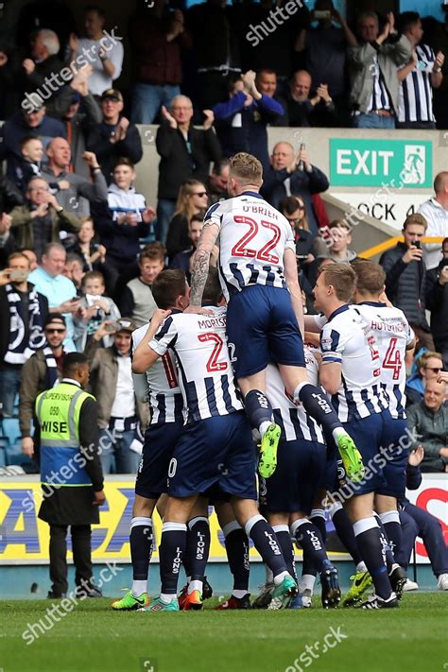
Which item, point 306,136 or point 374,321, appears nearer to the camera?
point 374,321

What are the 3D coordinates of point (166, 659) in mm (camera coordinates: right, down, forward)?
(-276, 1562, 7070)

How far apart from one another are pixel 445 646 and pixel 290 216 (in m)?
10.6

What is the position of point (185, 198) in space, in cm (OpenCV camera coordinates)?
(-46, -165, 1755)

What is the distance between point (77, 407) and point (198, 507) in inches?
116

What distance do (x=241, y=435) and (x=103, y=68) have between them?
10696mm

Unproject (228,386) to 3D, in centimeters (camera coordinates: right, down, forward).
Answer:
(3, 35, 1009)

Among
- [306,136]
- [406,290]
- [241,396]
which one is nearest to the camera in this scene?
[241,396]

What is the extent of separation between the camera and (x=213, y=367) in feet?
33.0

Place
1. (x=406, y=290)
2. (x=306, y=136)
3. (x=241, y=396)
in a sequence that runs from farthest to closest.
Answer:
(x=306, y=136) → (x=406, y=290) → (x=241, y=396)

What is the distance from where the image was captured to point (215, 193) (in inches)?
733

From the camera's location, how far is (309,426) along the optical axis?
1036 centimetres

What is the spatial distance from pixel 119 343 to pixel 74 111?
4.17 metres

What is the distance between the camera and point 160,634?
7895 mm

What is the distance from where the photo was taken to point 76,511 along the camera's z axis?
519 inches

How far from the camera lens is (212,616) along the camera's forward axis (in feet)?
30.7

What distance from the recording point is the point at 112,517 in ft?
49.4

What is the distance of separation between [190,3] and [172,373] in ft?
47.4

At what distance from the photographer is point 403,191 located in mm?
21906

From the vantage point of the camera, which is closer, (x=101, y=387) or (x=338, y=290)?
(x=338, y=290)

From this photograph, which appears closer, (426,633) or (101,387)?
(426,633)

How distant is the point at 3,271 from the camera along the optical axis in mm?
15633

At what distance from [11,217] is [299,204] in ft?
11.2
